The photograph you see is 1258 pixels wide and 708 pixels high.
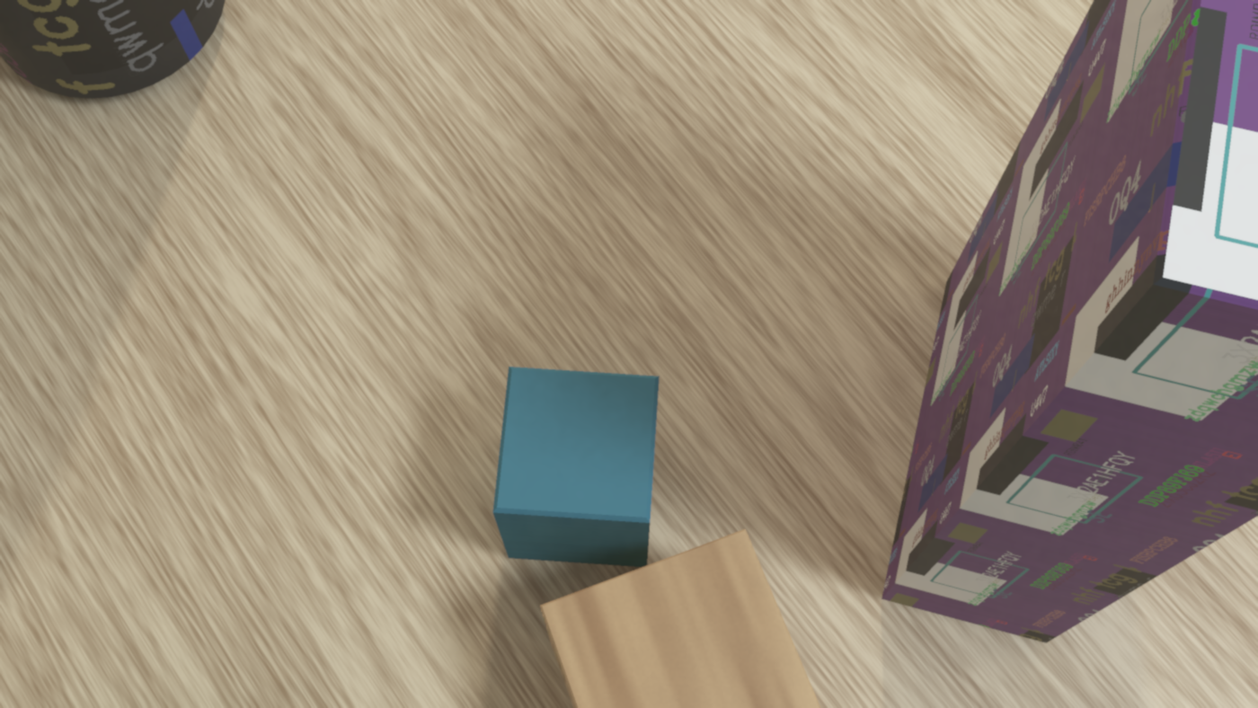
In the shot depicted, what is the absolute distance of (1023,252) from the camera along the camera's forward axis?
9.80 inches

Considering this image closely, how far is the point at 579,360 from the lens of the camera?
0.35 meters

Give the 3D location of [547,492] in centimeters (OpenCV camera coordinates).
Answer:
(-1.7, 3.0, 28.8)

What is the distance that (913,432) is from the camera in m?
0.34

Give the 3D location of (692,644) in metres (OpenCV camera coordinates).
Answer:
(0.013, 0.059, 0.274)

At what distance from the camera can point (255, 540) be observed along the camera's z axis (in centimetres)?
32.9

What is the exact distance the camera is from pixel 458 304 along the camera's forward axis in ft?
1.16

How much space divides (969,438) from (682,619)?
0.07 metres

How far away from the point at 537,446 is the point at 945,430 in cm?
8.8

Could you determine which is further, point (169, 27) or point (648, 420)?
point (169, 27)

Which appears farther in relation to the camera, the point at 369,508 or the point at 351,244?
the point at 351,244

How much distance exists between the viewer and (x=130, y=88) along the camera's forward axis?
0.37 meters

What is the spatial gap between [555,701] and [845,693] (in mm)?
68

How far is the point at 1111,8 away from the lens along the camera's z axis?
0.736 feet

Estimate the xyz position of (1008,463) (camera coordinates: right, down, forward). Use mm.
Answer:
(62, 18, 221)

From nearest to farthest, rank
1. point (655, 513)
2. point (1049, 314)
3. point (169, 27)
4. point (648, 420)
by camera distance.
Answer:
point (1049, 314)
point (648, 420)
point (655, 513)
point (169, 27)

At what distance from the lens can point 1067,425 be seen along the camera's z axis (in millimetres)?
200

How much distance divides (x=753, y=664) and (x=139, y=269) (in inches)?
7.73

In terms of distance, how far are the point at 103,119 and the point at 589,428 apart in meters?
0.18

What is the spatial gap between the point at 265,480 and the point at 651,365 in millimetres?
102

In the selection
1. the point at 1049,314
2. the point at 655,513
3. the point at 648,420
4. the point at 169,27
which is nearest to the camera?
the point at 1049,314

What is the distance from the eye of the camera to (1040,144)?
26.2cm
